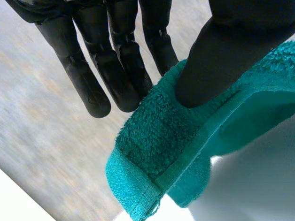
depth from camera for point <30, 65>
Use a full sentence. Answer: The camera is separated from point <30, 65> by 54.8 centimeters.
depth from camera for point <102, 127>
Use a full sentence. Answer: The camera is separated from point <102, 127> by 57.7 centimeters.
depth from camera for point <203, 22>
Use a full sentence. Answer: The camera is separated from point <203, 22> by 62.6 centimeters.
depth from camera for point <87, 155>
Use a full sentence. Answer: The camera is separated from point <87, 155> by 57.1 centimeters.
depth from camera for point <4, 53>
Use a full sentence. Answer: The camera is separated from point <4, 53> by 53.8 centimeters.
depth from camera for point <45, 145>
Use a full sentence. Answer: The camera is separated from point <45, 145> by 55.4 centimeters.
